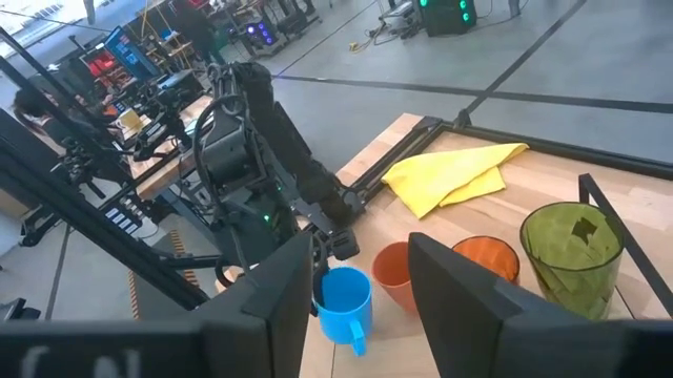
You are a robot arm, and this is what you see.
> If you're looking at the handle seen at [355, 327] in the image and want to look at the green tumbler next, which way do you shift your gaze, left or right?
Right.
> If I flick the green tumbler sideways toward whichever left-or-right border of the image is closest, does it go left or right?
Right.
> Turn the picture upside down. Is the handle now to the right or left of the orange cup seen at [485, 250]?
Right.
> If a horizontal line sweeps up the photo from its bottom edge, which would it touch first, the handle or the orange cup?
The handle.
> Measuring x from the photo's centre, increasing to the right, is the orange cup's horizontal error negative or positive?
Positive.
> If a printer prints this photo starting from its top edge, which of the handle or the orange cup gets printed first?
The orange cup.
